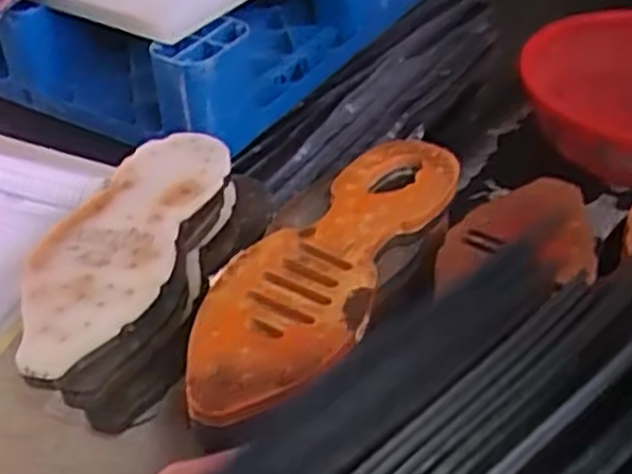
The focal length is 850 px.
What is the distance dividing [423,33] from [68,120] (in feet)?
1.91

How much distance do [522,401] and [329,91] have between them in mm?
993

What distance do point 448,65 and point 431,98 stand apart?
2.83 inches

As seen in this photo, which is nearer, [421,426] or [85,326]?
[421,426]

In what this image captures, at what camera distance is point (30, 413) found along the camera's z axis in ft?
2.21

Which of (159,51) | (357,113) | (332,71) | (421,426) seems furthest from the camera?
(357,113)

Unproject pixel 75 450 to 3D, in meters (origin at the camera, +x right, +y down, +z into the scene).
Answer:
(-0.177, 0.157, 0.627)

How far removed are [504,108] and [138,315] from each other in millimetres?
1026

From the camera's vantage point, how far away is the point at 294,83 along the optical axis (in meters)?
1.07

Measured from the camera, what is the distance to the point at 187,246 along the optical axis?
0.67 meters

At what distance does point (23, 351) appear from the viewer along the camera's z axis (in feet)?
1.80

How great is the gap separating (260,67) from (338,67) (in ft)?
0.37

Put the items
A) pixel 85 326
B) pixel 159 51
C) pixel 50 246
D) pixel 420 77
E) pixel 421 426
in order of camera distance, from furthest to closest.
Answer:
pixel 420 77 → pixel 159 51 → pixel 50 246 → pixel 85 326 → pixel 421 426

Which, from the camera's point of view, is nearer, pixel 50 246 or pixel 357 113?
pixel 50 246

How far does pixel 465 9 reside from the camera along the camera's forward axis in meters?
1.48

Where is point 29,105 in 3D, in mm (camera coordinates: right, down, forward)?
(-378, -173, 1116)

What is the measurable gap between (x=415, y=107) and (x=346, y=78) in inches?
10.77

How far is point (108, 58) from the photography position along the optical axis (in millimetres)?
1074

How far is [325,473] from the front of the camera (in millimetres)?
183

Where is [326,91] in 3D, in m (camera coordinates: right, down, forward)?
(0.014, -0.195, 1.144)

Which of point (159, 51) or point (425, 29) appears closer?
point (159, 51)

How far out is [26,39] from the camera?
1.06 metres

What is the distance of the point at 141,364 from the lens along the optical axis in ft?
1.94
